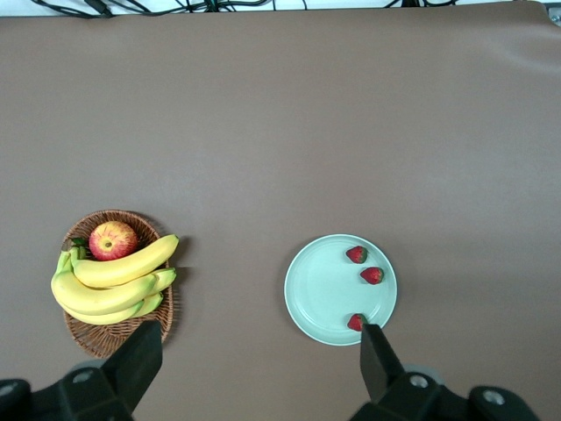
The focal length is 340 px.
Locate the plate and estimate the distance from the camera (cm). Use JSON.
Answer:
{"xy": [320, 289], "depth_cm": 62.4}

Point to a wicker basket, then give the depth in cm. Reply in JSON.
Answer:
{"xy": [114, 338], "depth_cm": 63.2}

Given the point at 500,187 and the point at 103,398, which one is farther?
the point at 500,187

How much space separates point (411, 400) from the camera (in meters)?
0.095

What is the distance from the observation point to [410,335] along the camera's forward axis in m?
0.621

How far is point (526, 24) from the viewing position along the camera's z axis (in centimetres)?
61.2

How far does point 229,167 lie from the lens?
0.632 metres

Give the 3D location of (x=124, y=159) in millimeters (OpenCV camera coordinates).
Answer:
(-299, -104, 638)

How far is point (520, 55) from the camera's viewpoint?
2.009 feet

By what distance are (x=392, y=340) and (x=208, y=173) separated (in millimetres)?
460

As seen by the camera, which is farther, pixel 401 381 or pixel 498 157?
pixel 498 157

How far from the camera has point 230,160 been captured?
63.2 cm

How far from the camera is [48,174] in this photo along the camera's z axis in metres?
0.643

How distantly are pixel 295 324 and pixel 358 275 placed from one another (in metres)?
0.142

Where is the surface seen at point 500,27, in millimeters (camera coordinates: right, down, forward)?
(395, -340, 613)

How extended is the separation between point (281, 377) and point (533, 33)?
779 millimetres

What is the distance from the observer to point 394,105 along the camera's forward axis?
620 mm

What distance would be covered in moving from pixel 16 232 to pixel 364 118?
0.694 meters

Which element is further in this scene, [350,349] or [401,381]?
[350,349]
